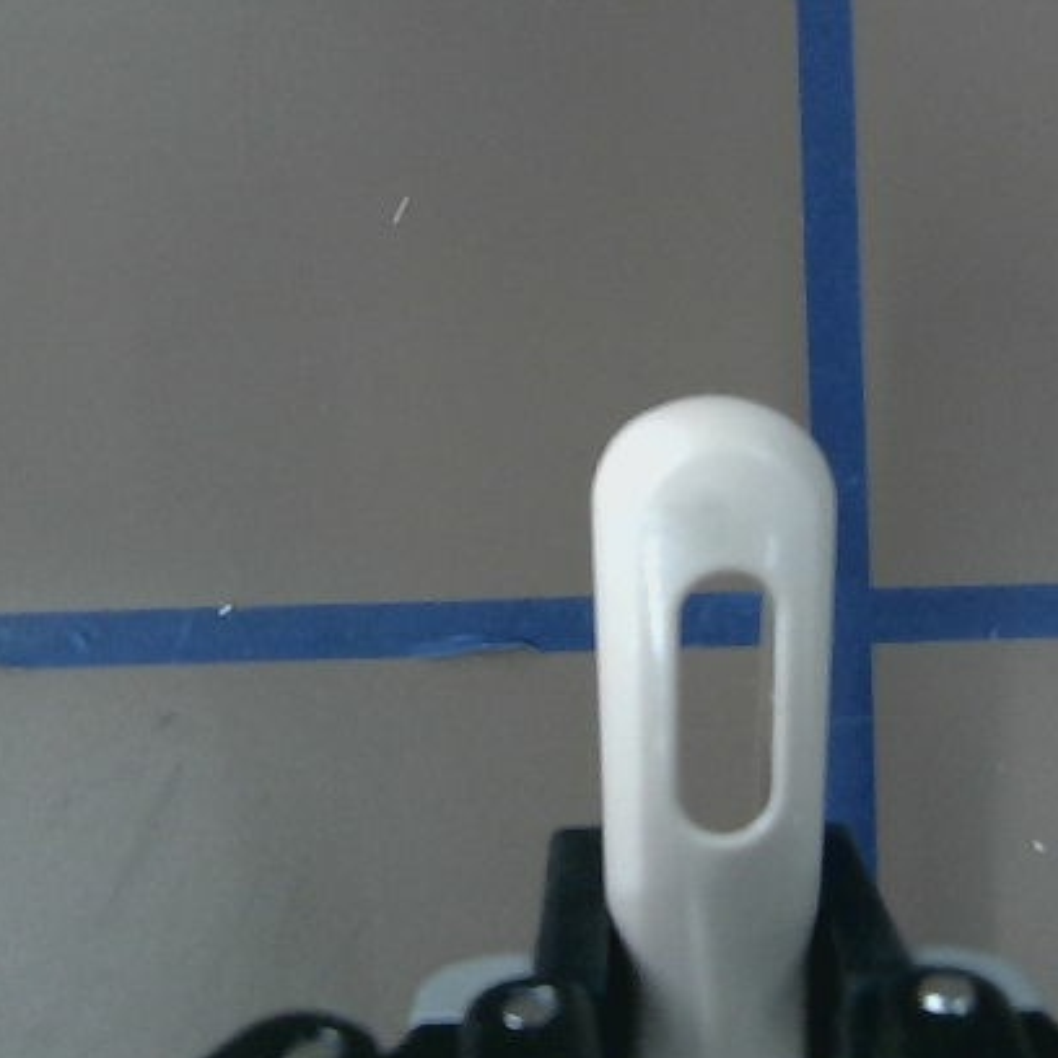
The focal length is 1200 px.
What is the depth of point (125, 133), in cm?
21.1
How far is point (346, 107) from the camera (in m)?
0.21
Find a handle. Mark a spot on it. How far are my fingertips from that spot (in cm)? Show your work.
Where the fingertips would meet: pixel (701, 904), depth ~ 16.0 cm
Handle: pixel (714, 486), depth ~ 12.9 cm
Ahead = object depth - fingertip depth = 12.9 - 16.0 = -3.1 cm
Right of the fingertips ~ -0.1 cm
Down from the fingertips ~ -5.6 cm
Total distance = sqrt(ahead**2 + right**2 + down**2) = sqrt((-3.1)**2 + (-0.1)**2 + (-5.6)**2) = 6.4 cm
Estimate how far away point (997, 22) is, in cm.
21.3
